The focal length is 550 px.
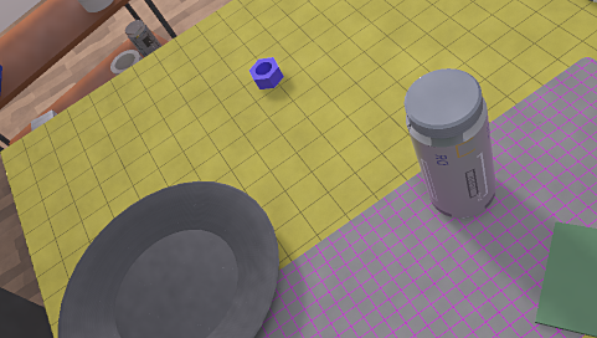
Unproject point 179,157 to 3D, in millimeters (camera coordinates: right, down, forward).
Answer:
(-131, -12, 639)

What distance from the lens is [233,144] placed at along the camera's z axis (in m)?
0.620

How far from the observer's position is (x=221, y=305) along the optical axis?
19.94 inches

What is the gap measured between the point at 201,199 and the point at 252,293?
0.414 feet

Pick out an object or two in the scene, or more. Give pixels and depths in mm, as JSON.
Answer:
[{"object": "nut", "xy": [266, 73], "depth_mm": 640}, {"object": "jar", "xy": [452, 141], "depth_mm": 380}, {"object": "plate", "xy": [168, 296], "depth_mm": 533}]

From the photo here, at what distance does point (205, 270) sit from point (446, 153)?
0.266 meters

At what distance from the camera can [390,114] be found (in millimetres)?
565

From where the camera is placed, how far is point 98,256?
577 millimetres

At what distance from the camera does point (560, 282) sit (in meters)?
0.405

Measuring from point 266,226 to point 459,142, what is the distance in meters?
0.213

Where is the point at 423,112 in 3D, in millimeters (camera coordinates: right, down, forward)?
(88, -40, 381)

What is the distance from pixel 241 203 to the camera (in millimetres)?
547

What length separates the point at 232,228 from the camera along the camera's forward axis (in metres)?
0.544

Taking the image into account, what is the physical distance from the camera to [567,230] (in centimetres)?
42.5

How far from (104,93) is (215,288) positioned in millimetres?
355
